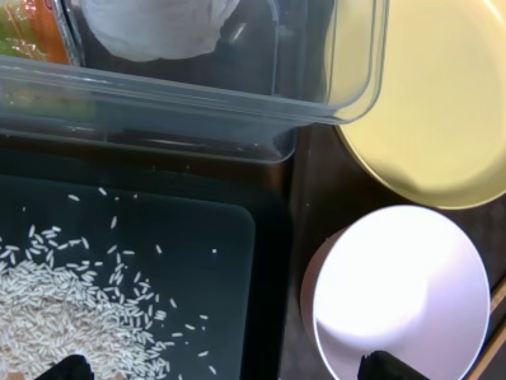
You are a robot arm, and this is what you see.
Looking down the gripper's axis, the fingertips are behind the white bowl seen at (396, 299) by 166 millimeters.
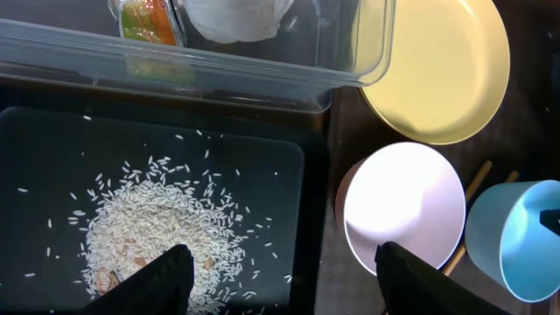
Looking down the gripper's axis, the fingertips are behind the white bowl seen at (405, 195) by 171 millimeters.
